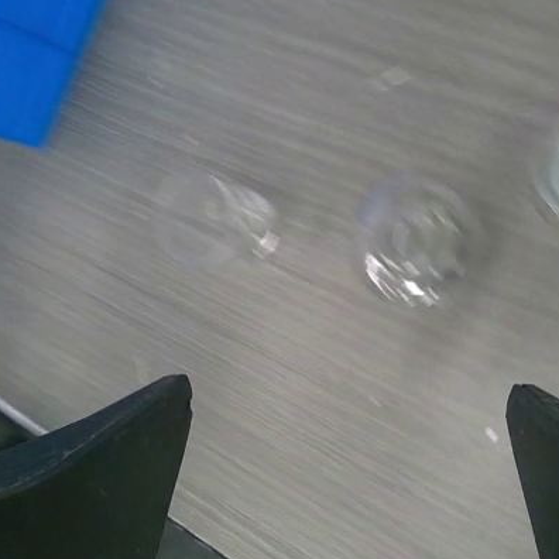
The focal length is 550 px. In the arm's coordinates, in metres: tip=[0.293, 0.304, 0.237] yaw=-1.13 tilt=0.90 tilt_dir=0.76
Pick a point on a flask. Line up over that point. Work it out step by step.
Flask: at (419, 242)
Where the gripper would land: (478, 346)
Offset right in the image ≈ -0.021 m
Offset up in the image ≈ 0.059 m
Image right, in the arm's axes = (cos(yaw), sin(yaw)) = (cos(-1.13), sin(-1.13)) = (0.427, -0.904)
Image up, in the arm's axes = (-sin(yaw), cos(yaw)) = (0.904, 0.427)
Move = offset right * image right + offset up * image up = -0.021 * (0.427, -0.904) + 0.059 * (0.904, 0.427) = (0.044, 0.044) m
New position = tip + move = (0.293, 0.304) + (0.044, 0.044) = (0.337, 0.348) m
Distance to move = sqrt(0.044^2 + 0.044^2) = 0.062 m
Lined up before moving (within 0.02 m)? 0.062 >= 0.02, so no
